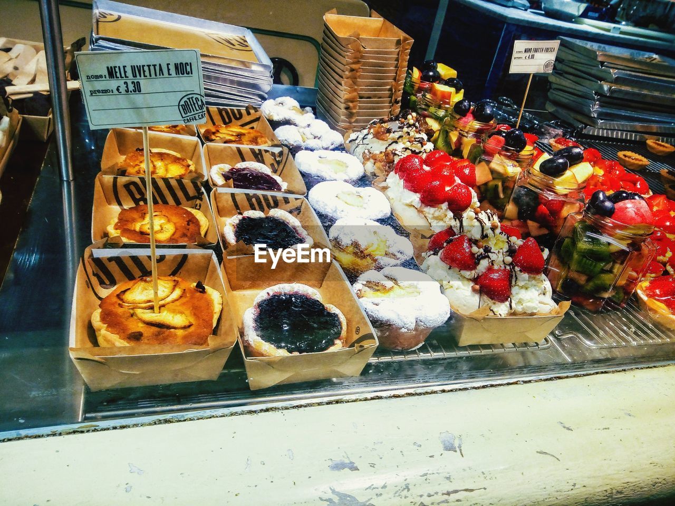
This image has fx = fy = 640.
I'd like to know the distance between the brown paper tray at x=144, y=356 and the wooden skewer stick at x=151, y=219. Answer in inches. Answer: about 3 in
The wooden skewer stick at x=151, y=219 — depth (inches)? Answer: about 16 in
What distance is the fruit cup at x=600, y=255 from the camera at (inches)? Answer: about 21 in
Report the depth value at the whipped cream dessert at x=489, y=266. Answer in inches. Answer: about 21 in
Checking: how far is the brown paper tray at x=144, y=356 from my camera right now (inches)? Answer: about 15 in
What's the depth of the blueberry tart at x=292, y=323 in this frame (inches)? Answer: about 18 in
